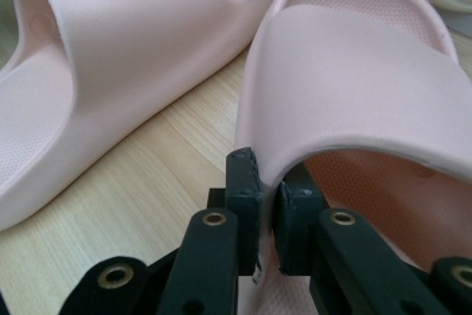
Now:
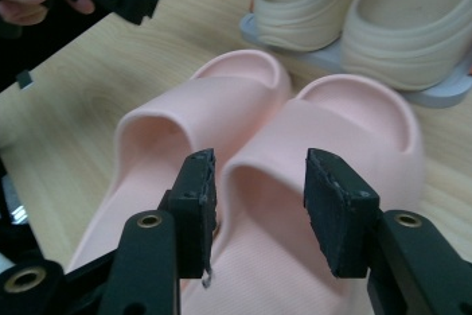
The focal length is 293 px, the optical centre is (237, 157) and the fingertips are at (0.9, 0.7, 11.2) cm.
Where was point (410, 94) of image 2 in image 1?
[453, 18]
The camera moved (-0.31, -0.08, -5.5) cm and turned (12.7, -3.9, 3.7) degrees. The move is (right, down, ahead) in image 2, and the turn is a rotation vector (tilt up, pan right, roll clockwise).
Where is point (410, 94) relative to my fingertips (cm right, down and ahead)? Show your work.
In image 1: (453, 18)
Lens distortion: small
Without the rotation = (453, 18) rotated by (-12.7, 3.9, -3.7) degrees = (459, 73)
Parallax in x = 459 - 410 = 49 px
Pixels from centre = 459 - 237 = 222 px
Depth = (focal length * move right - pixels from centre * move ahead) / parallax = (293 * (-0.31) - 222 * (-5.5)) / 49 = (-90.83 - (-1221)) / 49 = 1130.17 / 49 = 23.1 cm
Right of the camera ~ 13.8 cm
Down from the camera ~ -4.9 cm
Offset = (right, down, depth) - fingertips = (13.8, -4.9, 23.1) - (0.9, 0.7, 11.2) = (12.9, -5.6, 11.9) cm
Between the fingers? no
